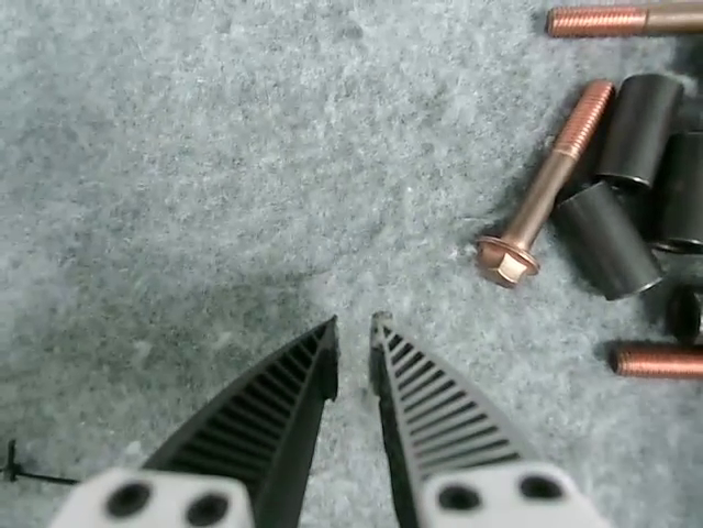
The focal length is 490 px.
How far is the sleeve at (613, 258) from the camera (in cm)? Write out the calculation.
True size ≈ 3.4 cm
Edges: (574, 195), (635, 294)
Apparent size = √((635 − 574)² + (294 − 195)²) = 116 px
Distance = focal length × true size ÷ apparent size = 490 × 3.4 ÷ 116 = 14.4 cm
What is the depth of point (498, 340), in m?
0.16
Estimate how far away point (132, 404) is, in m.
0.17
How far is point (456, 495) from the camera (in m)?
0.07
